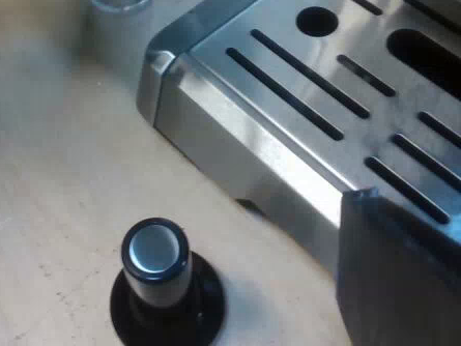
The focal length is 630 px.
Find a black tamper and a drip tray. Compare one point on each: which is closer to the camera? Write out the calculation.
Black tamper: at (167, 294), depth ≈ 23.3 cm
Drip tray: at (323, 92), depth ≈ 26.9 cm
Compare the depths: 23.3 < 26.9
Answer: black tamper
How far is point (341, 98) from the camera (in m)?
0.267
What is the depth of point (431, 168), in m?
0.245
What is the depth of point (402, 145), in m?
0.251
